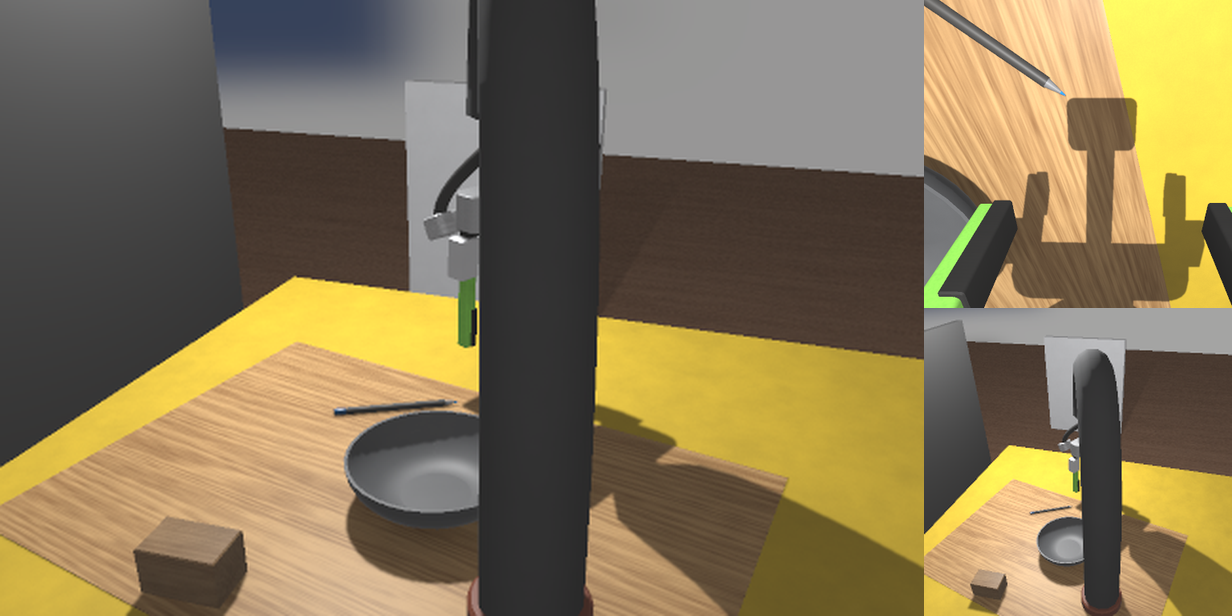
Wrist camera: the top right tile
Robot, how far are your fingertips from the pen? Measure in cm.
12.0
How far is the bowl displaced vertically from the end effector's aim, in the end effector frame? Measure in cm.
down 8.5
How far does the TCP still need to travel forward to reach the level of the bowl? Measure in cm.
8.1
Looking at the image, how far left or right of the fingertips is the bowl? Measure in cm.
left 15.3
